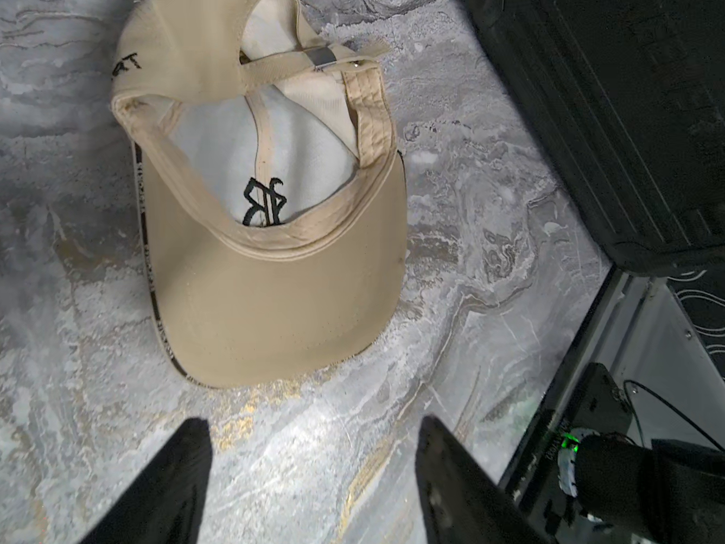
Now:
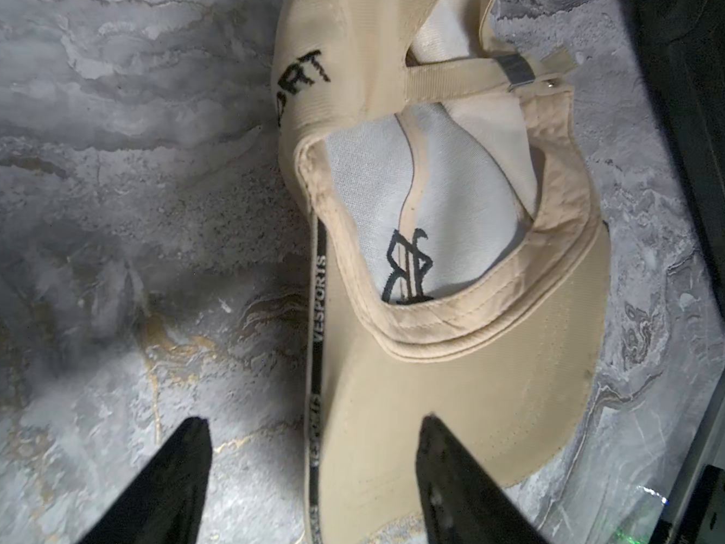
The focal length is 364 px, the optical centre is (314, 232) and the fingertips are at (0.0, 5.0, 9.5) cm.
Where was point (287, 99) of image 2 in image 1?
[113, 80]
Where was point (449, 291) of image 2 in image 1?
[296, 215]
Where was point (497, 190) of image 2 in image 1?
[329, 142]
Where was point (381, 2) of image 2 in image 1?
[202, 23]
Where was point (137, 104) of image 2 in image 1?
[50, 107]
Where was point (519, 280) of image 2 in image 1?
[349, 203]
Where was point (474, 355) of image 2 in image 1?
[313, 257]
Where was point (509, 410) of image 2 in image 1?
[346, 295]
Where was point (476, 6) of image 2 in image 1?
[294, 19]
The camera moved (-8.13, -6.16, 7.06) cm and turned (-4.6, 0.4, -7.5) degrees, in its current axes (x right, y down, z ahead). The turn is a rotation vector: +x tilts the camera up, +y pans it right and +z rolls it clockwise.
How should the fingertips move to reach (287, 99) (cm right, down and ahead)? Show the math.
Match in image 1: (113, 80)
Lens distortion: small
Without the rotation = (113, 80) rotated by (4.6, -0.4, 7.5) degrees = (126, 17)
Disparity in x = 126 − 287 = -161 px
Pixels from centre = 126 − 314 = -188 px
Depth = (focal length × move right − pixels from centre × move ahead) ÷ disparity = (364 × (-8.13) − (-188) × 7.06) ÷ (-161) = (-2959.32 − (-1327.28)) ÷ (-161) = -1632.04 ÷ (-161) = 10.1 cm
Right of the camera ≈ -0.8 cm
Down from the camera ≈ -3.5 cm
From the fingertips = (right, down, depth) − fingertips = (-0.8, -3.5, 10.1) − (0.0, 5.0, 9.5) = (-0.8, -8.5, 0.6) cm
Would closing now pinch that exact spot? no
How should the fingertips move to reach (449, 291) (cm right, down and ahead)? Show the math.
Match in image 1: (296, 215)
Lens distortion: small
Without the rotation = (296, 215) rotated by (4.6, -0.4, 7.5) degrees = (298, 183)
Disparity in x = 298 − 449 = -151 px
Pixels from centre = 298 − 314 = -16 px
Depth = (focal length × move right − pixels from centre × move ahead) ÷ disparity = (364 × (-8.13) − (-16) × 7.06) ÷ (-151) = (-2959.32 − (-112.96)) ÷ (-151) = -2846.36 ÷ (-151) = 18.9 cm
Right of the camera ≈ 7.0 cm
Down from the camera ≈ 2.8 cm
From the fingertips = (right, down, depth) − fingertips = (7.0, 2.8, 18.9) − (0.0, 5.0, 9.5) = (7.0, -2.2, 9.4) cm
Would closing now pinch that exact spot? no
